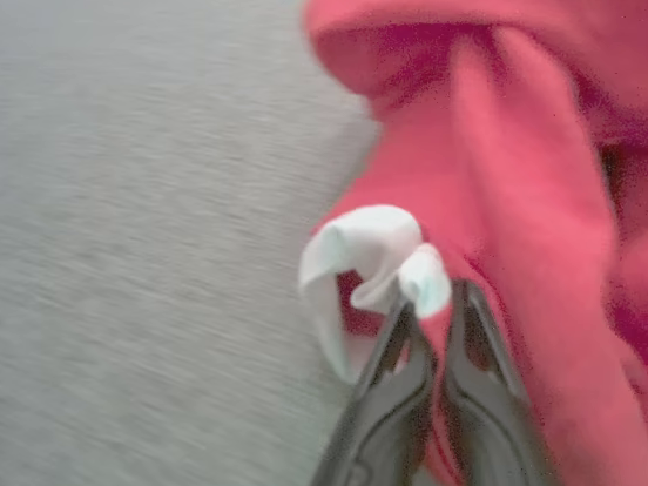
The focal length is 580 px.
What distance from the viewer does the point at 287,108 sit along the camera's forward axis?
0.702 ft

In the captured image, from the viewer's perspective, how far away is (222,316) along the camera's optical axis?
14.6cm

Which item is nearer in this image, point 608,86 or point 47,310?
point 608,86

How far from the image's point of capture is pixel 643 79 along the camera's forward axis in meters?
0.110

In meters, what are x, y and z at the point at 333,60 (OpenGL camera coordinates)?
(0.003, 0.041, -0.134)

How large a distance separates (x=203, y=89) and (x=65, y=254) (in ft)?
0.287

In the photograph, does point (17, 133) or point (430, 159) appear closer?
point (430, 159)

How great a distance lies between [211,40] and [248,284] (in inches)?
5.98

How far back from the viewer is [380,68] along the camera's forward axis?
0.430 ft

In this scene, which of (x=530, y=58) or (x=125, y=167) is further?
(x=125, y=167)

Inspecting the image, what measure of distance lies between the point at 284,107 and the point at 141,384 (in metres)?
0.115

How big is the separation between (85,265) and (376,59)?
9.4 cm

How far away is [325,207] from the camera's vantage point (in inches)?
6.68

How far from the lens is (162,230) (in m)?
0.170

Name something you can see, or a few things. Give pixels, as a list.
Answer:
- garment (572,135)

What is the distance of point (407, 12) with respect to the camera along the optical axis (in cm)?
11.3

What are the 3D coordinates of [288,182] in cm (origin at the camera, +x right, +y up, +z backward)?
(-1.0, 1.8, -18.0)

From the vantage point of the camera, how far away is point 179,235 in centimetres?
16.8
